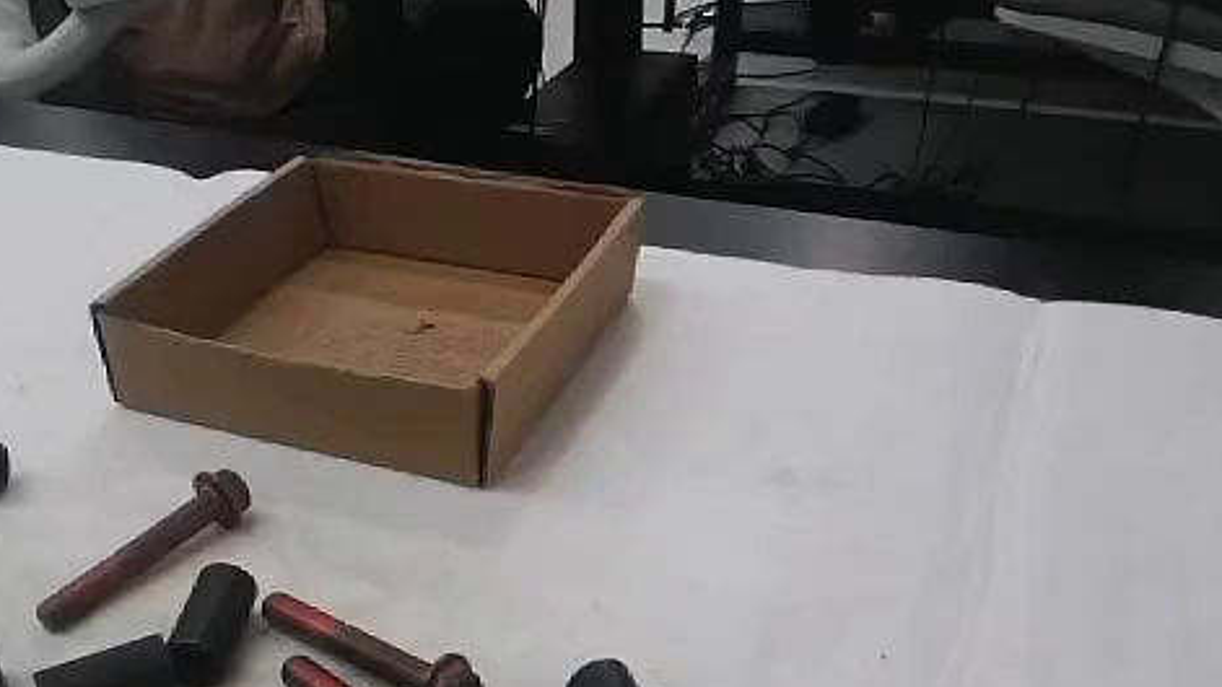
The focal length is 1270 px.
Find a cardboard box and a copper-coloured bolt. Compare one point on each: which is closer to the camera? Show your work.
Cardboard box: pixel (390, 314), depth ≈ 51.2 cm
Copper-coloured bolt: pixel (221, 491), depth ≈ 39.5 cm
Depths: 39.5 < 51.2
Answer: copper-coloured bolt
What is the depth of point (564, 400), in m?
0.457
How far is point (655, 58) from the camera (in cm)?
194.9
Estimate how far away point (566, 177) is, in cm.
169.8
